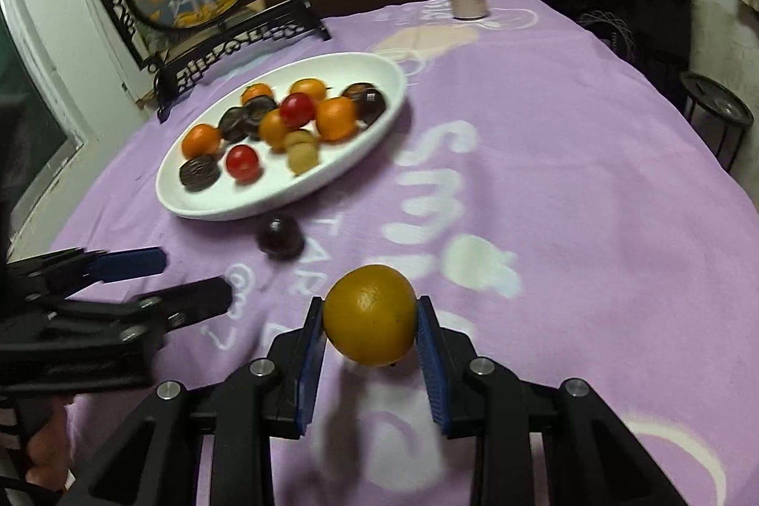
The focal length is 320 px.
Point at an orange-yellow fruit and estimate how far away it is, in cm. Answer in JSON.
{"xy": [370, 307], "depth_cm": 10.2}
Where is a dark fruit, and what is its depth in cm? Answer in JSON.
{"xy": [280, 238], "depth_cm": 19.0}
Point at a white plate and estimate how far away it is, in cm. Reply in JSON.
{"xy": [335, 66], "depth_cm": 33.8}
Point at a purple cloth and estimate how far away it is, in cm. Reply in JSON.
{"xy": [567, 226], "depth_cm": 15.5}
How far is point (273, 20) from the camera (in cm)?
54.3
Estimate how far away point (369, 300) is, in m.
0.103
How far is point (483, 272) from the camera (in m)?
0.153
